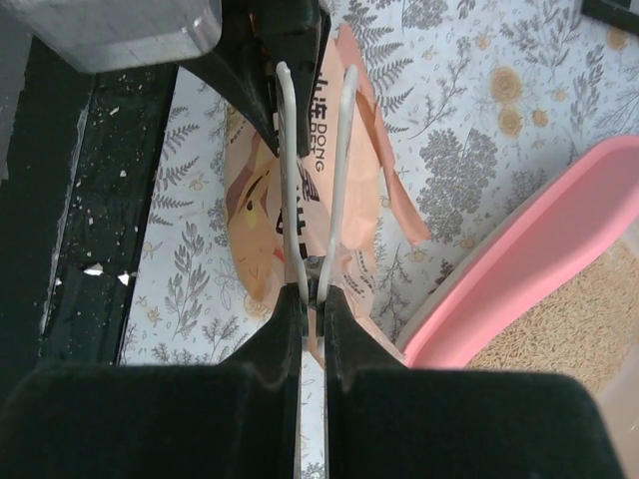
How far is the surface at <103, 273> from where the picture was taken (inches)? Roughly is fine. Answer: Around 14 inches.
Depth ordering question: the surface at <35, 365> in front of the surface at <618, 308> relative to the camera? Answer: yes
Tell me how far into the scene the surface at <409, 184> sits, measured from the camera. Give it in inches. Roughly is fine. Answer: 16 inches or so.
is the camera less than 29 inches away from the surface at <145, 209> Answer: yes
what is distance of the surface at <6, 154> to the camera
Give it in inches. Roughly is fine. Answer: Depth: 13 inches.
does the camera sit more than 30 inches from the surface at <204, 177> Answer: no
